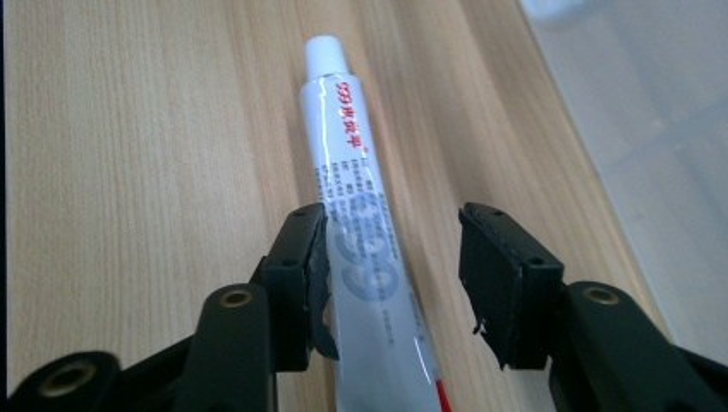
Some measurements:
Q1. At what distance from the camera does the white tube at 357,213 appear? Use a full sentence.
A1. The distance between the lens and the white tube at 357,213 is 10.8 cm.

Q2. What is the distance between the camera and pixel 625,112? Use a full sentence.
A2. The camera's distance to pixel 625,112 comes out to 14.1 cm.

Q3. How far off is pixel 629,217 from whoever took this picture? Use a full sentence.
A3. The depth at pixel 629,217 is 13.1 cm.

Q4. For the log: distance between pixel 629,224 and the white tube at 357,213? Use a full sentence.
A4. The vector from pixel 629,224 to the white tube at 357,213 has a length of 9.7 cm.

Q5. What's the distance to pixel 476,62 from the camera position? Use a full sentence.
A5. The depth of pixel 476,62 is 14.4 cm.

Q6. How far away from the viewer does pixel 629,224 sit? Use a full sentence.
A6. The depth of pixel 629,224 is 13.0 cm.

